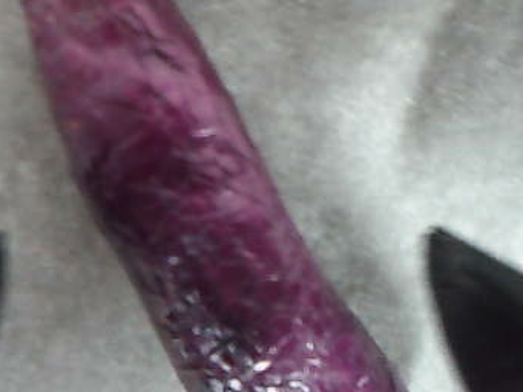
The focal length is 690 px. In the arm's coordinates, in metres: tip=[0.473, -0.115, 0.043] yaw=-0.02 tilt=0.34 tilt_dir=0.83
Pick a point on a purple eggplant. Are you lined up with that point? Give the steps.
Purple eggplant: at (287, 378)
Going straight down, the gripper lands at: (215, 252)
Gap right in the picture ≈ 0.010 m
Gap up in the picture ≈ -0.020 m
Picture right, in the arm's axes = (cos(yaw), sin(yaw)) = (cos(-0.02), sin(-0.02)) = (1.000, -0.020)
Picture up, in the arm's axes = (-sin(yaw), cos(yaw)) = (0.020, 1.000)
Move = gap right × picture right + gap up × picture up = 0.010 × (1.000, -0.020) + (-0.020) × (0.020, 1.000) = (0.010, -0.020) m
Goal = tip + move = (0.473, -0.115) + (0.010, -0.020) = (0.483, -0.135) m
Length of the move = √(0.010² + (-0.020)²) = 0.022 m
Lined up (within 0.02 m)? 0.022 ≥ 0.02, so no
